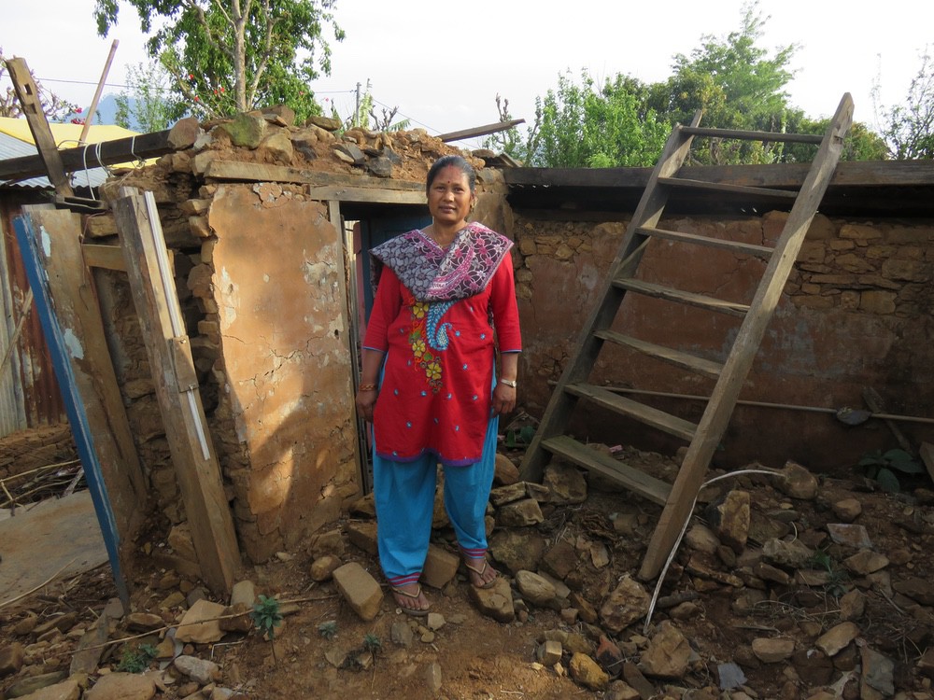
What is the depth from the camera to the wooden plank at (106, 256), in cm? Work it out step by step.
Edge pixels: (83, 256), (124, 258)
Actual span across the view ≈ 16.8 cm
Span in the image = √((124 − 83)² + (258 − 256)²) = 41 px
Focal length ≈ 620 px
Depth = focal length × actual span / span in the image = 620 × 16.8 / 41 = 254.0 cm
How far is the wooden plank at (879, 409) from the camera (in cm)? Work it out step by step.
Edge pixels: (864, 387), (910, 453)
Actual span across the view ≈ 44.4 cm
Span in the image = √((910 − 864)² + (453 − 387)²) = 80 px
Depth = focal length × actual span / span in the image = 620 × 44.4 / 80 = 344.1 cm
